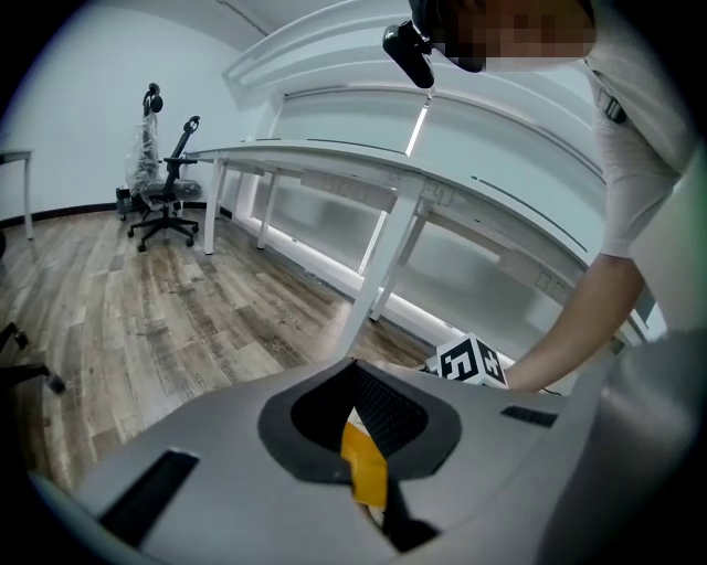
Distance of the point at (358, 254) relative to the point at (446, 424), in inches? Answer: I'd say 55.2 inches.
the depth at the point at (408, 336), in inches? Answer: That's 41.0 inches.
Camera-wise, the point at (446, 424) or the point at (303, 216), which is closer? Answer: Should be the point at (446, 424).
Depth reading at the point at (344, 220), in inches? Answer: Estimated at 55.7 inches.
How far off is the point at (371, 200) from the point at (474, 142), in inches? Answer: Close to 37.1 inches.
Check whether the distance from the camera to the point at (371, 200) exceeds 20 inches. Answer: yes
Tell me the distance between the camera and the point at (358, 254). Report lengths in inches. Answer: It's about 55.9 inches away.
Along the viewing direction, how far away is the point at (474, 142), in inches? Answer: Maybe 32.3 inches.
